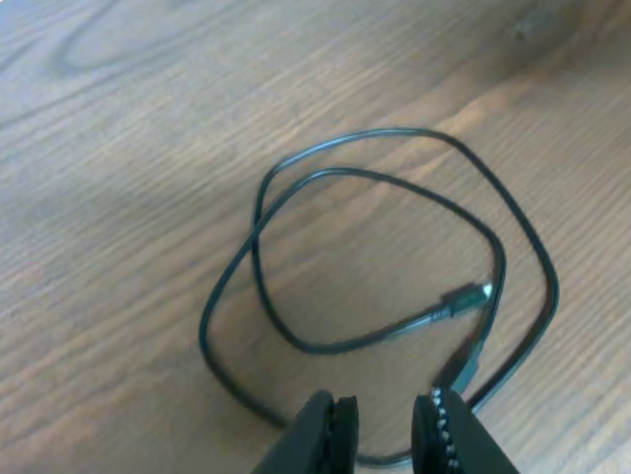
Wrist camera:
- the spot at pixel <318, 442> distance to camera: 7.6 cm.
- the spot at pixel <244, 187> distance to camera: 30.6 cm.
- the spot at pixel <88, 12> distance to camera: 40.4 cm.
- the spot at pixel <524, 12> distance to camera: 33.4 cm.
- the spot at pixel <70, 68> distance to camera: 37.8 cm.
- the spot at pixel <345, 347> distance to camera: 25.1 cm.
